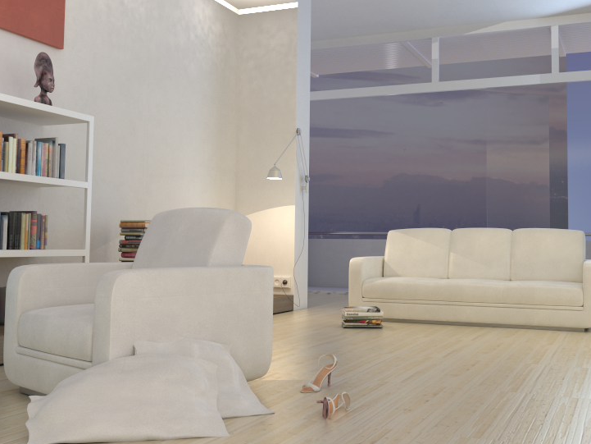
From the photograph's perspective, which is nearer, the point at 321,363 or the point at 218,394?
the point at 218,394

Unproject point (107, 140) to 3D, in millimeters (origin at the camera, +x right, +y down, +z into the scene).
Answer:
(-1523, -661, 5957)

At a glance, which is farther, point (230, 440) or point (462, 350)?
point (462, 350)

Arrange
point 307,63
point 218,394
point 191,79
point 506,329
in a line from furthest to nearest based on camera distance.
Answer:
1. point 307,63
2. point 191,79
3. point 506,329
4. point 218,394

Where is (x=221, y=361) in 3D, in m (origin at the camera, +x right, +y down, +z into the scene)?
(-0.31, 0.58, 3.09)

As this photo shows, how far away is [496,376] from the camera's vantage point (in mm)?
3824

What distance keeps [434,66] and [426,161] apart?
545cm

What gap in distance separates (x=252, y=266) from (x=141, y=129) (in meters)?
3.35

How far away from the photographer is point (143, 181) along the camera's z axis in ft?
21.0

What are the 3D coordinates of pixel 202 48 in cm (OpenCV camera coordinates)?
(-92, -174, 725)

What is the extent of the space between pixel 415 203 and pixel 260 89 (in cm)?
769

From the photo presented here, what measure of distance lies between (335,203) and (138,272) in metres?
11.6

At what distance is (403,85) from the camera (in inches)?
384

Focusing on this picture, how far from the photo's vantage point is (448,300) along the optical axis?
6.28 m

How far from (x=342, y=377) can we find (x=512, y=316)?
2.77 m

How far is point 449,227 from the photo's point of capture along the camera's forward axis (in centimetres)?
1501

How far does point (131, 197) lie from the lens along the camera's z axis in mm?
6238

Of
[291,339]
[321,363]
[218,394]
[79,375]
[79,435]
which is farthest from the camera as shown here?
[291,339]

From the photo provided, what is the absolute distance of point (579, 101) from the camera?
348 inches

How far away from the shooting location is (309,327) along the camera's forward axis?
6.07 metres

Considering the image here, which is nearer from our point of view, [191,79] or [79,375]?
[79,375]

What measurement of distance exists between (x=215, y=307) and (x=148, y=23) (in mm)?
4020

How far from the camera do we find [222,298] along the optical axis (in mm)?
3196
